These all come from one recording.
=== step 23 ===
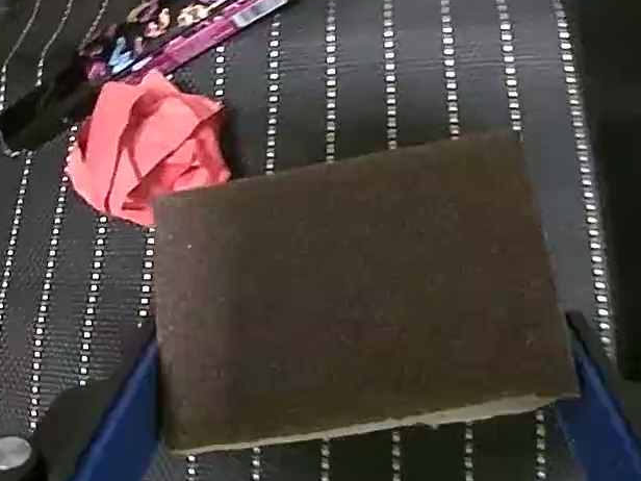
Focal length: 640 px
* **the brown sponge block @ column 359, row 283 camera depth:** 10.5 cm
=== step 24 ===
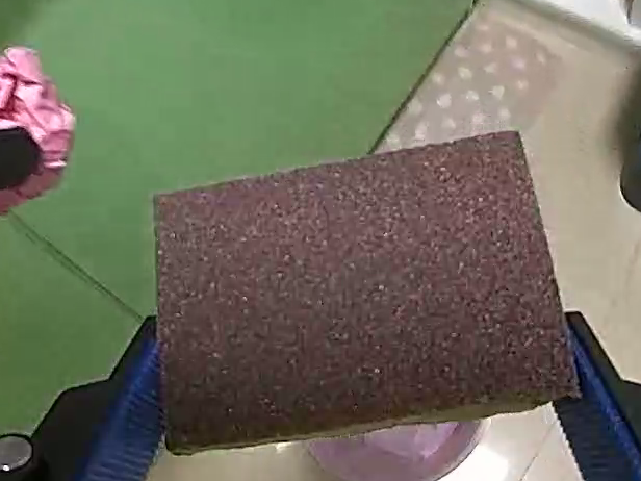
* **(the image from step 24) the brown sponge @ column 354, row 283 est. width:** 4.7 cm
